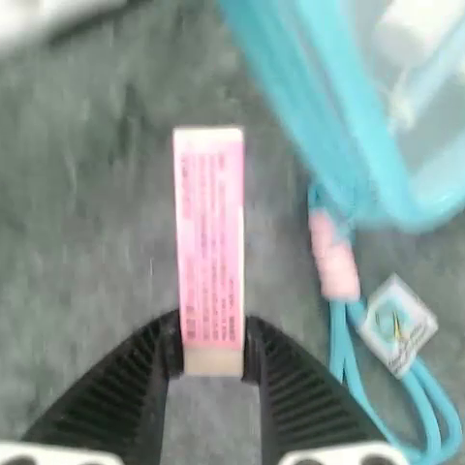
- To grasp the small white tag, what opening width is needed? [cm]
= 3.0
- Guess how far the pink rectangular eraser is from the lens. [cm]
= 8.9
- If I'm looking through this camera, how far away is the small white tag? [cm]
= 19.0
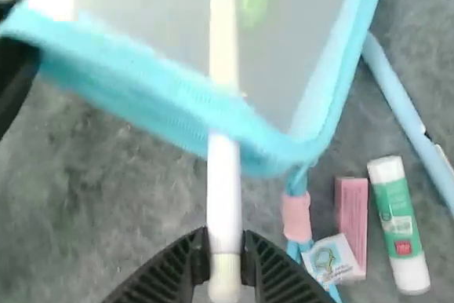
- Guess how far the pink eraser at column 352, row 190 is from the lens. [cm]
= 20.7
- If I'm looking through this camera, how far away is the green-and-white glue stick at column 386, row 173? [cm]
= 20.6
